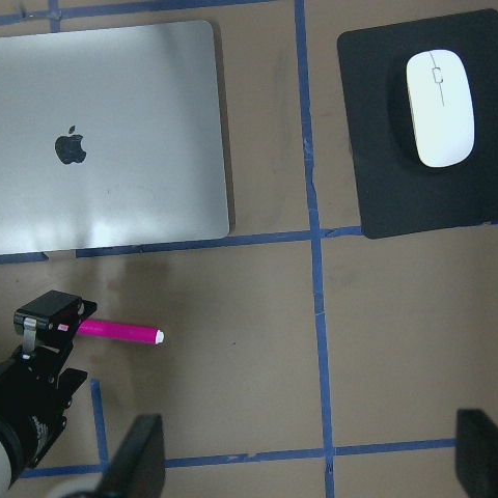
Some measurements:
how far do I still have to push forward to be even with the mouse at (438, 83)
Give it in m. Return JSON.
=> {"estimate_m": 0.318}
The mouse at (438, 83): lateral and vertical shift needed to align the TCP? Give it in m. Return JSON. Use signs: + is right and down.
=> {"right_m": 0.148, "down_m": -0.189}
